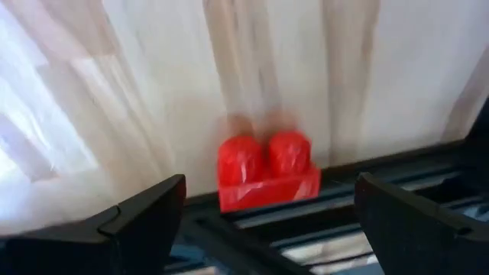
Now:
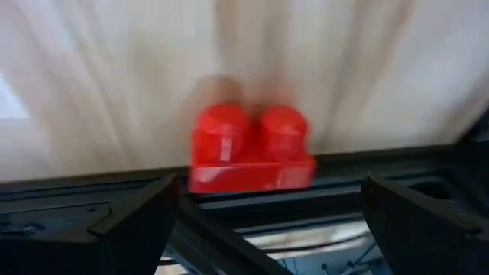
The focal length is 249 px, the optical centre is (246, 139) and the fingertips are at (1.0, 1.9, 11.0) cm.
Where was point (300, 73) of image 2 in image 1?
[294, 102]
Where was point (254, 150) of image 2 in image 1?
[266, 170]
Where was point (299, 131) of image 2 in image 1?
[301, 148]
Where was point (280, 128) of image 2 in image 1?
[285, 149]
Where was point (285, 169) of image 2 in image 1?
[295, 182]
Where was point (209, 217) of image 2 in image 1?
[244, 232]
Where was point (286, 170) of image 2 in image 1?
[296, 183]
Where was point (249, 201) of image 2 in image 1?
[276, 215]
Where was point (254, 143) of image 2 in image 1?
[266, 164]
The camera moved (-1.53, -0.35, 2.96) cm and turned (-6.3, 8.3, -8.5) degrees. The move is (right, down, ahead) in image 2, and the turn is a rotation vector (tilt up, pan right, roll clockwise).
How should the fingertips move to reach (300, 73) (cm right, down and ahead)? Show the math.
Same point in image 1: (294, 102)
Lens distortion: small
Without the rotation = (294, 102) rotated by (6.3, -8.3, 8.5) degrees = (265, 79)
Shift in x = 265 − 300 = -35 px
Pixels from centre = 265 − 246 = 19 px
Depth = (focal length × move right − pixels from centre × move ahead) / shift = (249 × (-1.53) − 19 × 2.96) / (-35) = (-380.97 − 56.24) / (-35) = -437.21 / (-35) = 12.5 cm
Right of the camera = (x − centre x) × depth / focal length = (300 − 246) × 12.5 / 249 = 2.7 cm
Down from the camera = (y − centre y) × depth / focal length = (73 − 139) × 12.5 / 249 = -3.3 cm
From the fingertips = (right, down, depth) − fingertips = (2.7, -3.3, 12.5) − (1.0, 1.9, 11.0) = (1.7, -5.2, 1.5) cm
Between the fingers? no
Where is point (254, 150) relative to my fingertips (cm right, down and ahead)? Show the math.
Same point in image 1: (266, 170)
Lens distortion: small
Without the rotation = (266, 170) rotated by (6.3, -8.3, 8.5) degrees = (227, 142)
Shift in x = 227 − 254 = -27 px
Pixels from centre = 227 − 246 = -19 px
Depth = (focal length × move right − pixels from centre × move ahead) / shift = (249 × (-1.53) − (-19) × 2.96) / (-27) = (-380.97 − (-56.24)) / (-27) = -324.73 / (-27) = 12.0 cm
Right of the camera = (x − centre x) × depth / focal length = (254 − 246) × 12.0 / 249 = 0.4 cm
Down from the camera = (y − centre y) × depth / focal length = (150 − 139) × 12.0 / 249 = 0.5 cm
From the fingertips = (right, down, depth) − fingertips = (0.4, 0.5, 12.0) − (1.0, 1.9, 11.0) = (-0.6, -1.4, 1.0) cm
Between the fingers? maybe
